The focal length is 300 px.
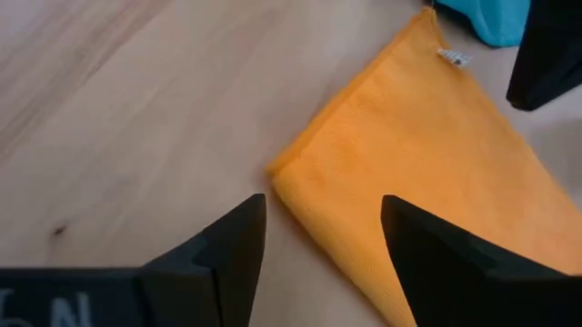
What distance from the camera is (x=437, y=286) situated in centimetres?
7.1

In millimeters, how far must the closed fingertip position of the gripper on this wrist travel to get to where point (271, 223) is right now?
33

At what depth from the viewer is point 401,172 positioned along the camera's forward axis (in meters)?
0.177

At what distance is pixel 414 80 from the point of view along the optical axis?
20.6cm

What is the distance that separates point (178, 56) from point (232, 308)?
4.42 inches

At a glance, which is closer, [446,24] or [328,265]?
[328,265]

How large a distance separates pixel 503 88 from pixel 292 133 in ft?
0.734

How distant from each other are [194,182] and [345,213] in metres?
0.076

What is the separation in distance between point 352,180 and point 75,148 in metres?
0.125

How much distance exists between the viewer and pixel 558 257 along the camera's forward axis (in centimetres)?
22.8

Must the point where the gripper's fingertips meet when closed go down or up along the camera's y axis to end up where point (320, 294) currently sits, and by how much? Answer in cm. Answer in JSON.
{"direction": "down", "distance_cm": 4.2}

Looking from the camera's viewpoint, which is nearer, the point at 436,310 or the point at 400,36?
the point at 436,310

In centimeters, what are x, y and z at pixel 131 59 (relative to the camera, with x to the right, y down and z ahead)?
(-6.9, -4.5, 12.7)

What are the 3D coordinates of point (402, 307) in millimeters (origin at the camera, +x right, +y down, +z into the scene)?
(57, 74, 151)

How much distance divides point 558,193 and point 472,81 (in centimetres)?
12.7

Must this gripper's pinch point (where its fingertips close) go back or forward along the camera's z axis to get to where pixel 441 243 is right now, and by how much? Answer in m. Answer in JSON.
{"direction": "back", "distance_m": 0.040}

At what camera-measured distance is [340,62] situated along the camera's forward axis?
0.595 feet

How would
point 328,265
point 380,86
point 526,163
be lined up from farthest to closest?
point 526,163, point 380,86, point 328,265

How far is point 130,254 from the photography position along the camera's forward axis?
0.354 ft

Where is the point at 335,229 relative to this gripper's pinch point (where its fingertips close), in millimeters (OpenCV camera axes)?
(11, 14, 37)

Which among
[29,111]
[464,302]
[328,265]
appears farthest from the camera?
[328,265]

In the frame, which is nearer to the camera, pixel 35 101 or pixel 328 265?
pixel 35 101

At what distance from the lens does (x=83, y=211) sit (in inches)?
4.14

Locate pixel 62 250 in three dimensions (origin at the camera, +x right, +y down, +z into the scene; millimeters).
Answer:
(-78, 29, 100)

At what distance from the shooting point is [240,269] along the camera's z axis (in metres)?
0.082

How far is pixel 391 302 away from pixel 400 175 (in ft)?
0.232

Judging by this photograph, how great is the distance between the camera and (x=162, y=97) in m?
0.128
